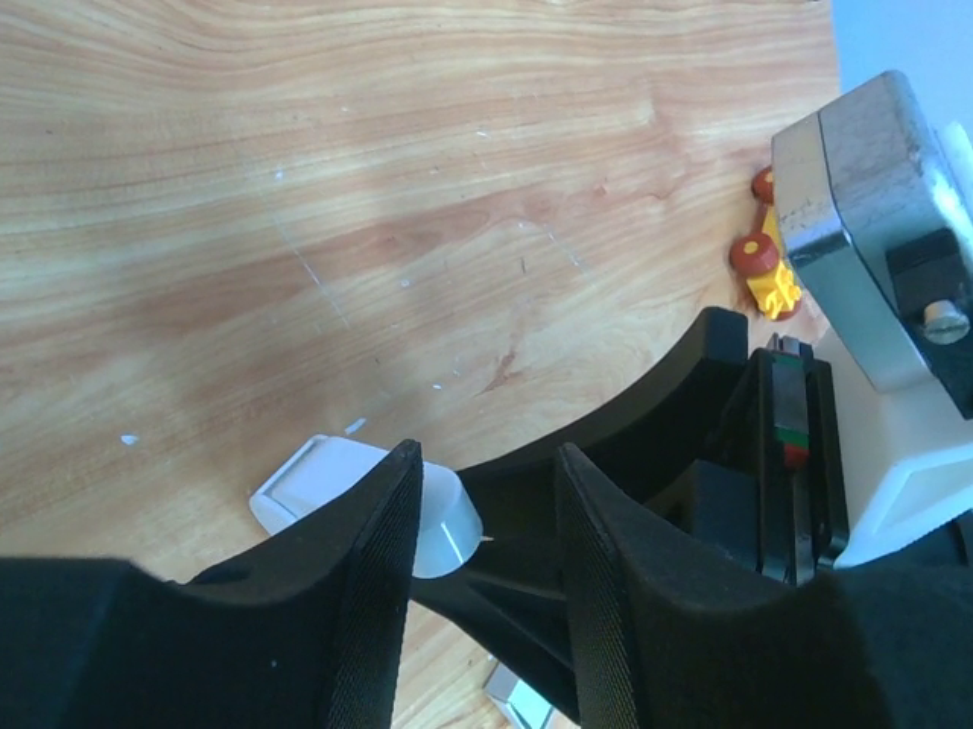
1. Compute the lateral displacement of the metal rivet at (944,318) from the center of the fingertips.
right by 6.3 cm
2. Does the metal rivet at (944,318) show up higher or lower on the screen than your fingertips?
higher
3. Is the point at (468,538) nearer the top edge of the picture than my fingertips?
no
